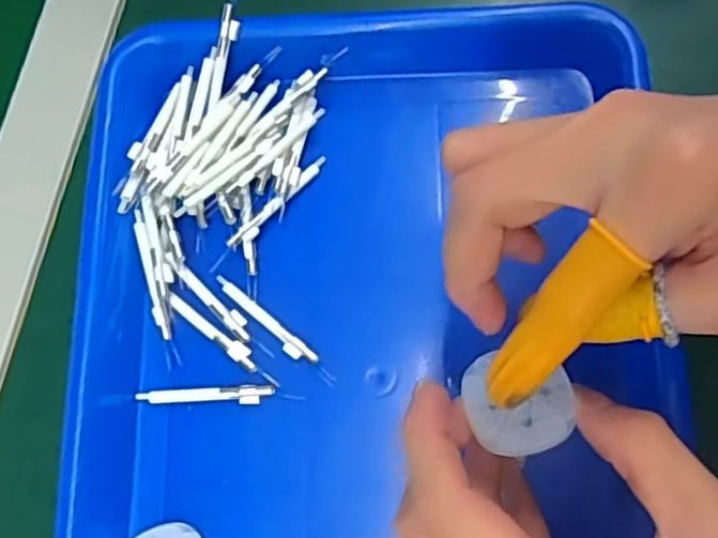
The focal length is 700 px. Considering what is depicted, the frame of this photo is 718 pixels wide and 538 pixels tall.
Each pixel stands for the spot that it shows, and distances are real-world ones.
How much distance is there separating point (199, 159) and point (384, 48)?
0.100 m

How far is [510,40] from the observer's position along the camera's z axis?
32.6 cm

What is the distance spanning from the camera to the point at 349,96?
342mm

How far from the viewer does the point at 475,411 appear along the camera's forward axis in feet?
0.741

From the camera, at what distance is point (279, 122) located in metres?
0.336

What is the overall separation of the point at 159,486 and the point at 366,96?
19.9 centimetres

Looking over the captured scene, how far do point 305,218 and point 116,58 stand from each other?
11.3 centimetres

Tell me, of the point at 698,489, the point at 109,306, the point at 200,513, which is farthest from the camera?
the point at 109,306

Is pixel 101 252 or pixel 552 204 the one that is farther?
pixel 101 252

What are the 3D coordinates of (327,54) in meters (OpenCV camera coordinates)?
(-0.014, -0.101, 0.337)

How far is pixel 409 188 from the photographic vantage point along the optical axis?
33.3cm

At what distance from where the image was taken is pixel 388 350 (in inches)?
12.12

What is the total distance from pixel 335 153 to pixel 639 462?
198mm

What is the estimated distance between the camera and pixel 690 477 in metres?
0.197

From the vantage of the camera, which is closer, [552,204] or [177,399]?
[552,204]

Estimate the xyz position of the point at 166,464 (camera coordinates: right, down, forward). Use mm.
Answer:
(-81, 83, 304)

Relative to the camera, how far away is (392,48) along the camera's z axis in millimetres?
334

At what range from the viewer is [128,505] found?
299 millimetres

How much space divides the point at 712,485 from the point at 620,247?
0.253ft

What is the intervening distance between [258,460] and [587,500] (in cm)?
13.6

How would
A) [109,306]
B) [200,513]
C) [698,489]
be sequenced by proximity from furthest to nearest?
[109,306] → [200,513] → [698,489]

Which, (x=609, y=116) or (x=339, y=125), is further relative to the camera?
(x=339, y=125)

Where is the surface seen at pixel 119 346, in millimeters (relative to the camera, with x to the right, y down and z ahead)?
(-107, 35, 324)
